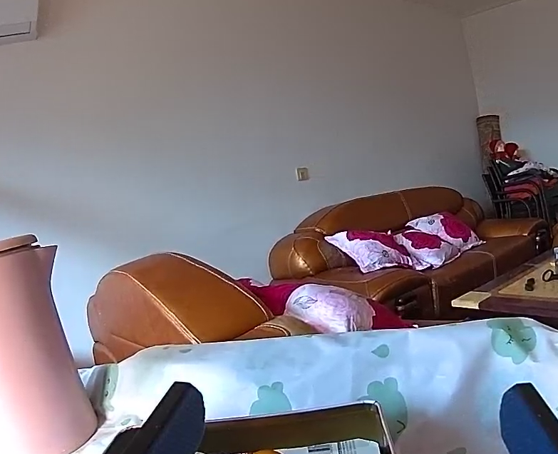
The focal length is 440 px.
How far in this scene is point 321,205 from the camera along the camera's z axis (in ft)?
10.307

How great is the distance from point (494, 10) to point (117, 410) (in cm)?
507.9

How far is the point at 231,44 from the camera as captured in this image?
2840 mm

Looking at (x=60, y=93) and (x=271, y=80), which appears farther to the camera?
(x=271, y=80)

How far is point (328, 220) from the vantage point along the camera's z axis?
9.395 feet

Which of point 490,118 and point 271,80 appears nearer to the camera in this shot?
point 271,80

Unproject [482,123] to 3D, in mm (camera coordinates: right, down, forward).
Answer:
(2176, -1176, 4344)

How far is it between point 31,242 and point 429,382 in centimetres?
40.0

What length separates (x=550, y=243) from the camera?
3162 millimetres

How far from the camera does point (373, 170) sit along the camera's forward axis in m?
3.445

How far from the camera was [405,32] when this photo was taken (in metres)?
3.825

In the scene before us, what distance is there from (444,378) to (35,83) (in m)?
2.572

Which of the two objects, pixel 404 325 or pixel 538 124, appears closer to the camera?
pixel 404 325

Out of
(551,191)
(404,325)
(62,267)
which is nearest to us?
(404,325)

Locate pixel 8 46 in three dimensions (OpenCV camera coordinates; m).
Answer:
(-1.603, -1.061, 2.038)

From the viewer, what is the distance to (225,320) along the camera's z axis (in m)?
1.237

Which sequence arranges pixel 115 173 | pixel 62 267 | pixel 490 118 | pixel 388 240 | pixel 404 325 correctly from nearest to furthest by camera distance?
pixel 404 325 < pixel 62 267 < pixel 115 173 < pixel 388 240 < pixel 490 118

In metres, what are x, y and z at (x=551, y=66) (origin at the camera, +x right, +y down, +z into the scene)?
(2.678, -1.720, 3.615)

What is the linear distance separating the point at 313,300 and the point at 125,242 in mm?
1390

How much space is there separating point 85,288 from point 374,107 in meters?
2.601

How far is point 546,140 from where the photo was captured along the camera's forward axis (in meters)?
3.785

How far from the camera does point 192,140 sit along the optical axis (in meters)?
2.663

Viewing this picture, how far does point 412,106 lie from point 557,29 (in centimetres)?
183.9
